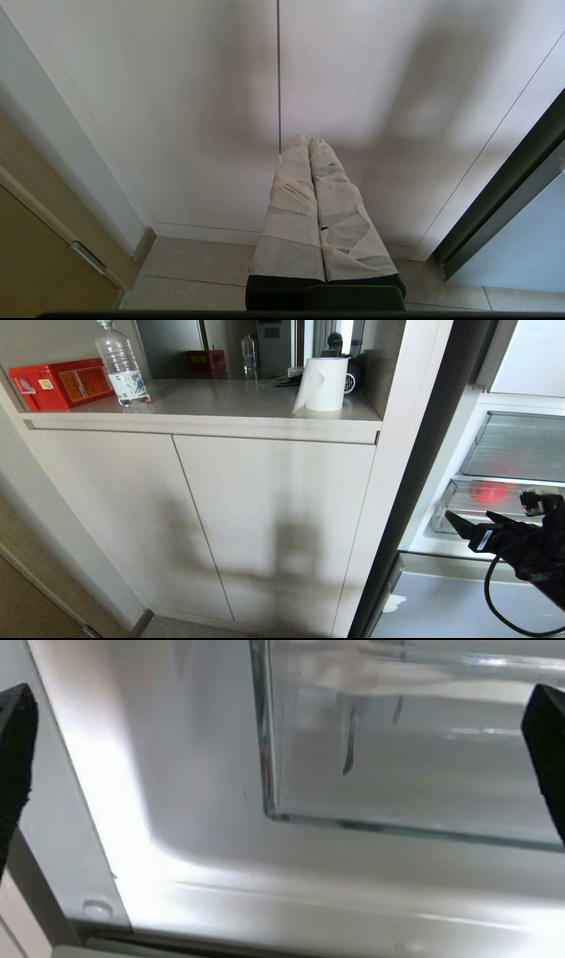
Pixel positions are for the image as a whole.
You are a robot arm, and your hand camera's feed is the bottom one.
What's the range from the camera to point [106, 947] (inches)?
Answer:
Point [106, 947] sits about 10.6 inches away.
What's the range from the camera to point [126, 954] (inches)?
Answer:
Point [126, 954] sits about 10.5 inches away.
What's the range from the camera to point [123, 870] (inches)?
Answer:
Point [123, 870] sits about 9.5 inches away.
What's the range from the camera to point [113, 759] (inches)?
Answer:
Point [113, 759] sits about 8.1 inches away.
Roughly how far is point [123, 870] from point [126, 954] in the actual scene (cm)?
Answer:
The distance is about 4.2 centimeters.
